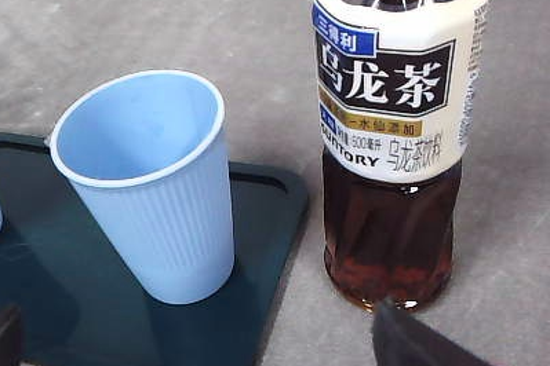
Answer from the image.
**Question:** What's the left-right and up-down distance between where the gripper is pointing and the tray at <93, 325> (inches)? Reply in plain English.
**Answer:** Move the gripper 2.2 inches to the left and 4.9 inches down.

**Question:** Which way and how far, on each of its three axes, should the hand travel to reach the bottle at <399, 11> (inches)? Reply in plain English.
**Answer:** Approximately 2.5 inches to the right, 1.9 inches up and 3.8 inches forward.

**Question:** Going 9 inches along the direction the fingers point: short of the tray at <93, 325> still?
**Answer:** no

